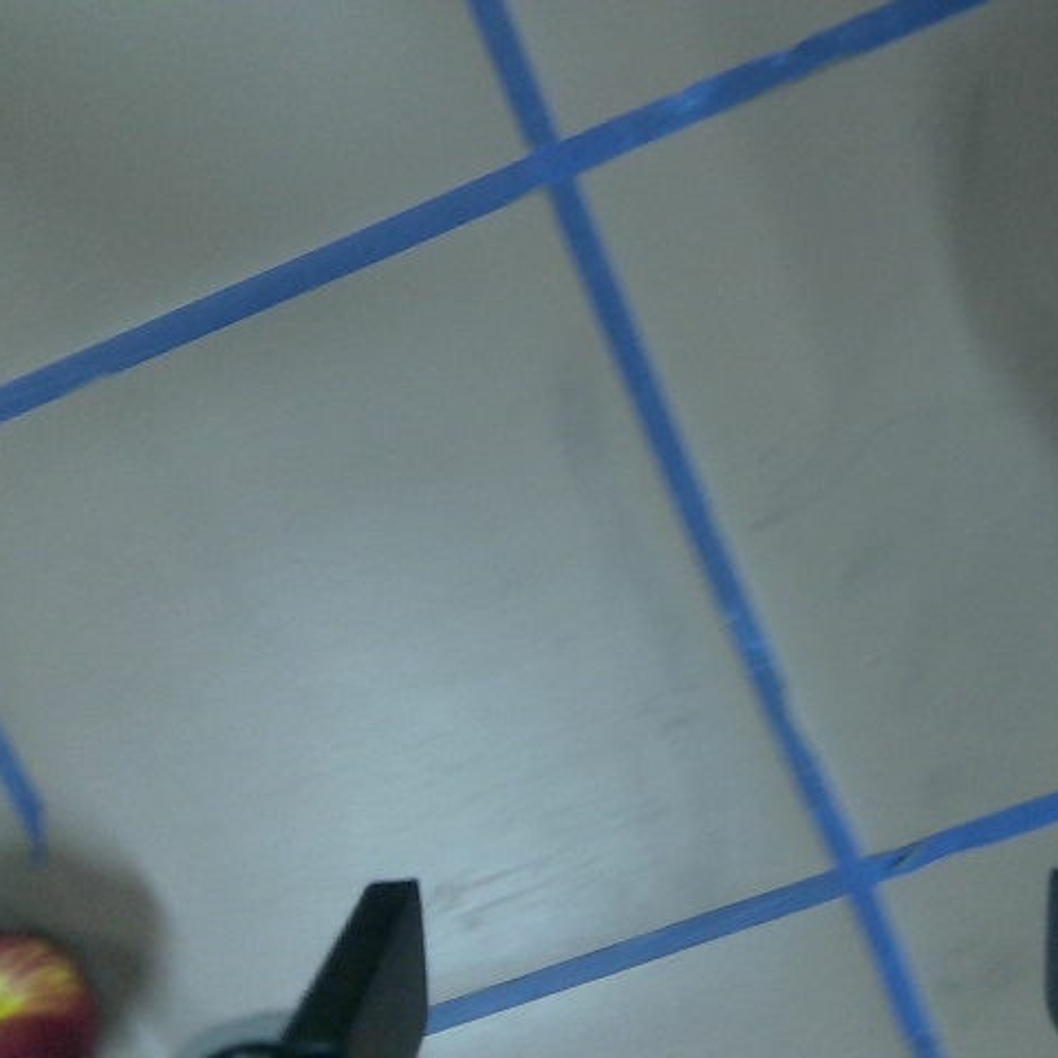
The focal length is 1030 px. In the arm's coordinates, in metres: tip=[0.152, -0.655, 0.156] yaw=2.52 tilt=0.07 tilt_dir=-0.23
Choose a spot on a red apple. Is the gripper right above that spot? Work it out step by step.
Red apple: pixel (18, 1001)
Where the gripper would land: (723, 647)
Offset right in the image ~ -0.229 m
Offset up in the image ~ -0.112 m
Image right, in the arm's axes = (cos(yaw), sin(yaw)) = (cos(2.52), sin(2.52)) = (-0.813, 0.582)
Image up, in the arm's axes = (-sin(yaw), cos(yaw)) = (-0.582, -0.813)
Move = offset right * image right + offset up * image up = -0.229 * (-0.813, 0.582) + (-0.112) * (-0.582, -0.813) = (0.251, -0.042) m
Target = tip + move = (0.152, -0.655) + (0.251, -0.042) = (0.403, -0.697) m
Length of the move = sqrt(0.251**2 + (-0.042)**2) = 0.254 m
Lined up (within 0.02 m)? 0.254 >= 0.02, so no
